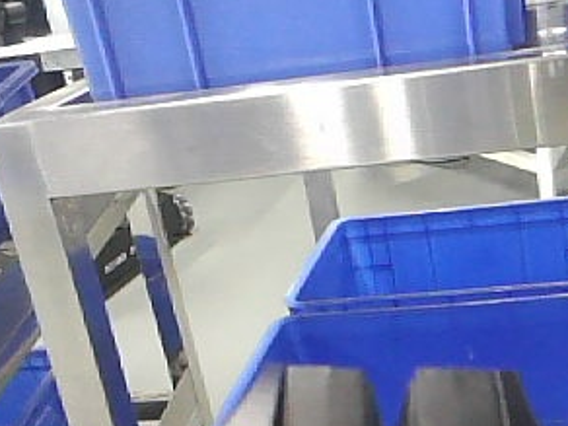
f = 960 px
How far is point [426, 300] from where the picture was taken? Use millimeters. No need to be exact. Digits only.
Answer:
1118
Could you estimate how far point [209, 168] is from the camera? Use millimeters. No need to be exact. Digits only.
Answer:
666
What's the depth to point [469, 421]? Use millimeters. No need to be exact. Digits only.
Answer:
100
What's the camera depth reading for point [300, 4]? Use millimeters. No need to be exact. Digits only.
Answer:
668
